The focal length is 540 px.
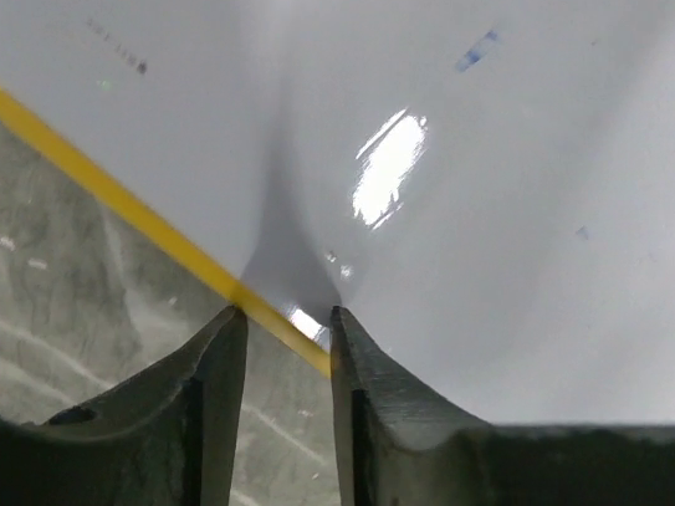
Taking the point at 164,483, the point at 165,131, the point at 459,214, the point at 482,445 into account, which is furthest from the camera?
the point at 459,214

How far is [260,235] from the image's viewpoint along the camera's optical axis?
13.9 cm

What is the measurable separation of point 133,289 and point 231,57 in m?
0.066

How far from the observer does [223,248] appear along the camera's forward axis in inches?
5.46

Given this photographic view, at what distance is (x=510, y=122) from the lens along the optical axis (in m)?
0.136

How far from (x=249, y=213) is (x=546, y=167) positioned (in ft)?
0.258

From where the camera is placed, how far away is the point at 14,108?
0.377 feet

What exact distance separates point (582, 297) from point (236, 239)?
105mm

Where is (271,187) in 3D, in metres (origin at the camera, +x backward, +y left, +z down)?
(-0.133, 0.017, -0.016)

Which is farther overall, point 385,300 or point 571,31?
point 385,300

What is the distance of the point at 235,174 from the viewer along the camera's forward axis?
0.427 feet

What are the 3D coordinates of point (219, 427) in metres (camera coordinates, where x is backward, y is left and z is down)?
(-0.099, 0.022, 0.033)

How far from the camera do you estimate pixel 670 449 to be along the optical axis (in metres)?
0.034

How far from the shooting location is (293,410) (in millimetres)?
170

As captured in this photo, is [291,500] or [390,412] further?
[291,500]

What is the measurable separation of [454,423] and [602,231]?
0.107 m

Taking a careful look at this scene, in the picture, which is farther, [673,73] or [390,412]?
[673,73]

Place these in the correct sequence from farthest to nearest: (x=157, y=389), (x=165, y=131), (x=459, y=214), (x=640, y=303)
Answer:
1. (x=640, y=303)
2. (x=459, y=214)
3. (x=165, y=131)
4. (x=157, y=389)

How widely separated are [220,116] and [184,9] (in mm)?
24

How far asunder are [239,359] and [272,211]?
3.8 cm

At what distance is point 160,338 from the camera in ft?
0.491

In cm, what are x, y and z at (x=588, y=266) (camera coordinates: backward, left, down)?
(-16.1, -7.3, 0.4)

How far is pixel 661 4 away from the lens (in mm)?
129
